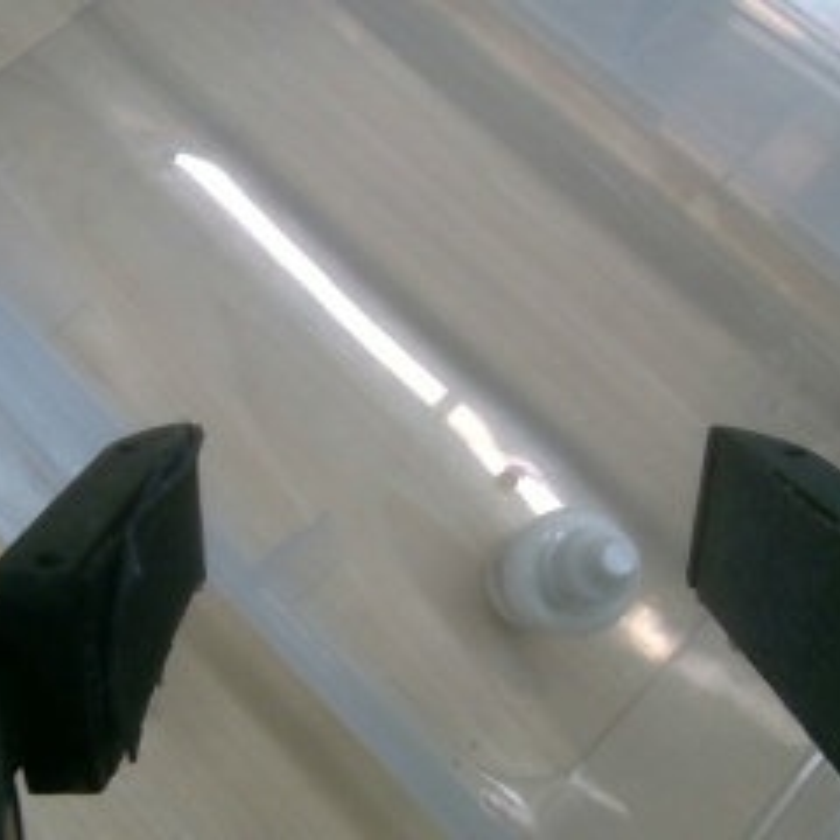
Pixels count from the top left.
### Is the small white cap more than 7.6cm in width? Reply YES or NO.
NO

### how far away is the small white cap at (558, 572) from the box at (369, 316)
Reply in plain English.
I get 10.1cm.

### Where along the depth axis is the small white cap, counting from the camera? Reply in plain English.
Roughly 23.1cm from the viewpoint.

